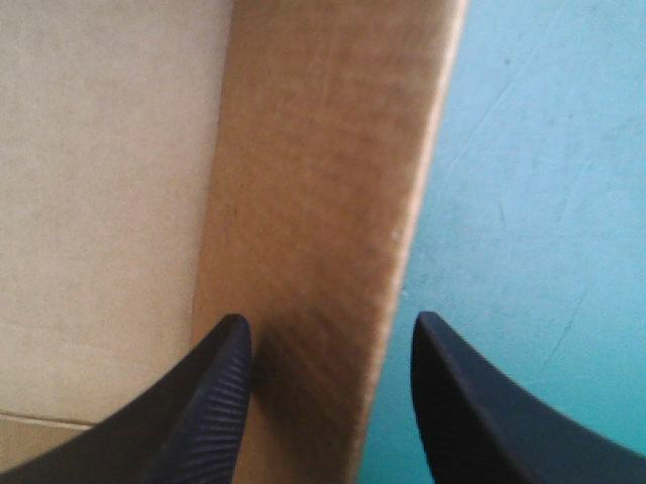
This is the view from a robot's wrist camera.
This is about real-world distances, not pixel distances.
How distant is the point at [45, 282] from the point at [598, 106]?
Answer:
about 21.7 cm
Give me the range from the camera to the point at [156, 294].
Answer:
about 19.5 cm
I need to know which of the point at [227, 95] and the point at [205, 383] is farther from the camera.
Answer:
the point at [227, 95]
The point at [598, 106] vs the point at [270, 143], which is nearer the lens?
Answer:
the point at [270, 143]
What depth does the camera see the point at [575, 366] at?
Answer:
about 20.5 cm
